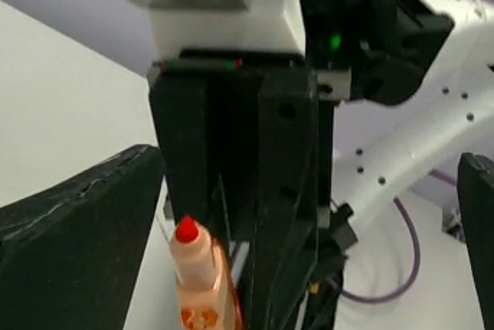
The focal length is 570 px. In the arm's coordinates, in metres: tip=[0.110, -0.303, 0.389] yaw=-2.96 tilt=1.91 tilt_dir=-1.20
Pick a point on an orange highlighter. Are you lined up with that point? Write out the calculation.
Orange highlighter: pixel (210, 317)
Where the gripper would land, going straight down: (222, 296)
Gap right in the image ≈ -0.001 m
Gap up in the image ≈ -0.007 m
Image right, in the arm's axes = (cos(yaw), sin(yaw)) = (cos(-2.96), sin(-2.96)) = (-0.984, -0.181)
Image up, in the arm's axes = (-sin(yaw), cos(yaw)) = (0.181, -0.984)
Move = gap right × image right + gap up × image up = -0.001 × (-0.984, -0.181) + (-0.007) × (0.181, -0.984) = (0.000, 0.007) m
Goal = tip + move = (0.110, -0.303) + (0.000, 0.007) = (0.110, -0.296) m
Length of the move = √(0.000² + 0.007²) = 0.007 m
Lined up (within 0.02 m)? 0.007 < 0.02, so yes
